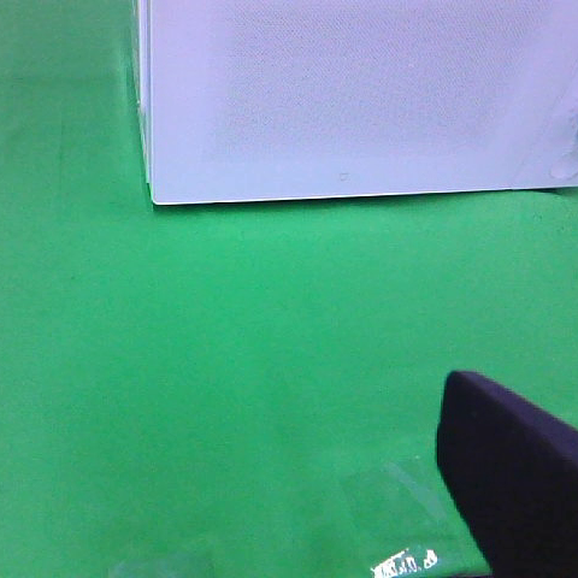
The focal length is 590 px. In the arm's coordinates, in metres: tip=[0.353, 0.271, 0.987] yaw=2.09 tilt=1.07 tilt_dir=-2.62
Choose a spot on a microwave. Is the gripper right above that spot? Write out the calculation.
Microwave: at (351, 98)
Where the gripper would land: below the image
Gap right in the image ≈ 0.123 m
Gap up in the image ≈ 0.364 m
Image right, in the arm's axes = (cos(yaw), sin(yaw)) = (cos(2.09), sin(2.09)) = (-0.496, 0.868)
Image up, in the arm's axes = (-sin(yaw), cos(yaw)) = (-0.868, -0.496)
Move = gap right × image right + gap up × image up = 0.123 × (-0.496, 0.868) + 0.364 × (-0.868, -0.496) = (-0.377, -0.074) m
Target = tip + move = (0.353, 0.271) + (-0.377, -0.074) = (-0.024, 0.197) m
Distance to move = √((-0.377)² + (-0.074)²) = 0.384 m
Lined up (within 0.02 m)? 0.384 ≥ 0.02, so no
